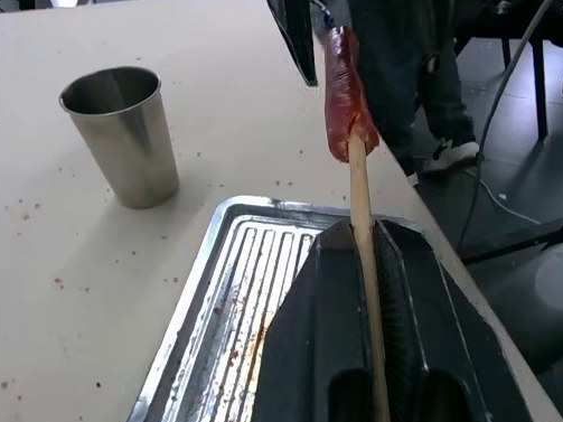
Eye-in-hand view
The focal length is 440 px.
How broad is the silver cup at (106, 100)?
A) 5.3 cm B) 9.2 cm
A
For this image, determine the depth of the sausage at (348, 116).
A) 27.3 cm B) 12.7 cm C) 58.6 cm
B
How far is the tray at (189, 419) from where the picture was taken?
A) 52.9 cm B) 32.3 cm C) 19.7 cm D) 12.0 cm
C
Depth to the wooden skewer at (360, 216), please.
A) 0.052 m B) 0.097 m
B
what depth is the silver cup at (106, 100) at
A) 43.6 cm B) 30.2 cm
B
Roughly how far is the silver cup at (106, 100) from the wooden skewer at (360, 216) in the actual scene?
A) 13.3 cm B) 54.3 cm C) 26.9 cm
C
